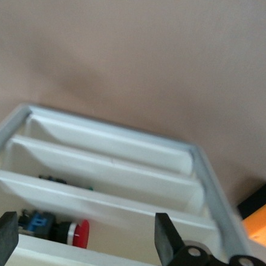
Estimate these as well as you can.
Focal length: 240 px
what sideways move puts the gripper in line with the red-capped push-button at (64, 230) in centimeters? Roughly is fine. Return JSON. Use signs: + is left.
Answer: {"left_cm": 3}
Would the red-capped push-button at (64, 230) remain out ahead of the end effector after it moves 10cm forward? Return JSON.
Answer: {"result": false}
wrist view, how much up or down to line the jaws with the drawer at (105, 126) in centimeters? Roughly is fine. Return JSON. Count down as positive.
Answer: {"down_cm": -6}
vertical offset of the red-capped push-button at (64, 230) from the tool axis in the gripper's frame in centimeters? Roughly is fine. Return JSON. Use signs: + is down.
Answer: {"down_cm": 4}
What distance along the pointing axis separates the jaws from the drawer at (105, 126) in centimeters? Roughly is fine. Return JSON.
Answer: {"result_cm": 20}
